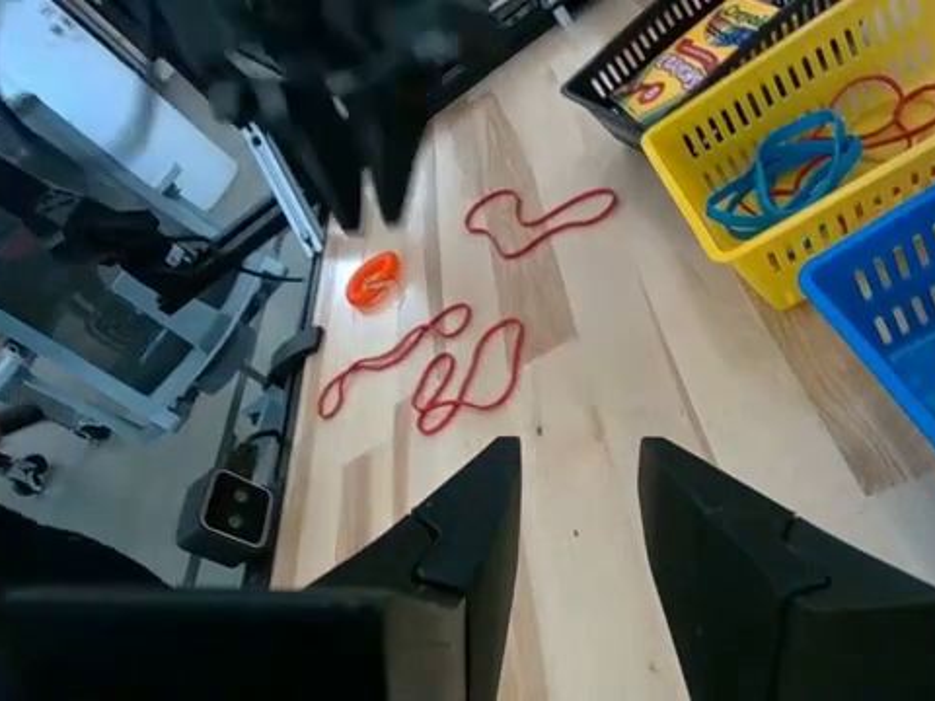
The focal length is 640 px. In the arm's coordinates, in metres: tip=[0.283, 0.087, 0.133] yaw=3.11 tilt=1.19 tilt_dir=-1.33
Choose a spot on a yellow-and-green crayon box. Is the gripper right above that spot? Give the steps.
Yellow-and-green crayon box: at (700, 49)
Spot straight below the gripper: (819, 675)
Gap right in the image ≈ 0.045 m, ignoring height (the point only appears left of the landing spot because of the viewpoint)
Gap up in the image ≈ 0.330 m
Image right, in the arm's axes = (cos(yaw), sin(yaw)) = (cos(3.11), sin(3.11)) = (-1.000, 0.032)
Image up, in the arm's axes = (-sin(yaw), cos(yaw)) = (-0.032, -1.000)
Move = gap right * image right + gap up * image up = 0.045 * (-1.000, 0.032) + 0.330 * (-0.032, -1.000) = (-0.056, -0.329) m
Target = tip + move = (0.283, 0.087) + (-0.056, -0.329) = (0.227, -0.242) m
Length of the move = sqrt((-0.056)^2 + (-0.329)^2) = 0.334 m
Lined up (within 0.02 m)? 0.334 >= 0.02, so no
